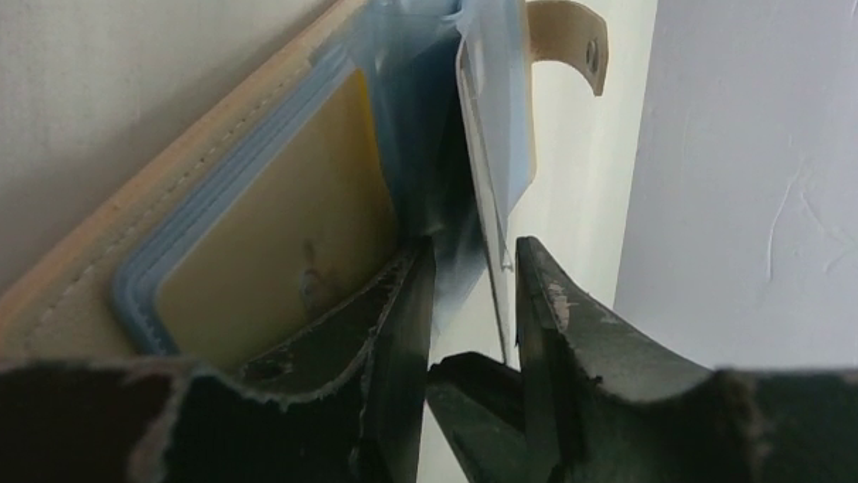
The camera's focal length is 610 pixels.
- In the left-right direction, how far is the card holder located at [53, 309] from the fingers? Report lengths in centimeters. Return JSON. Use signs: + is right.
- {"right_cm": -4.8}
